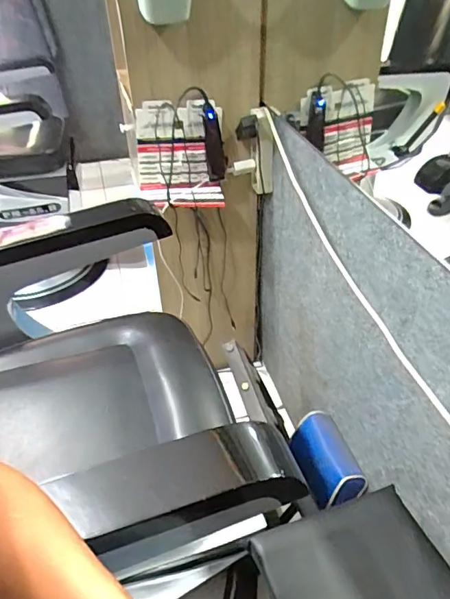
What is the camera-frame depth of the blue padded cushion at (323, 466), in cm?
105.2
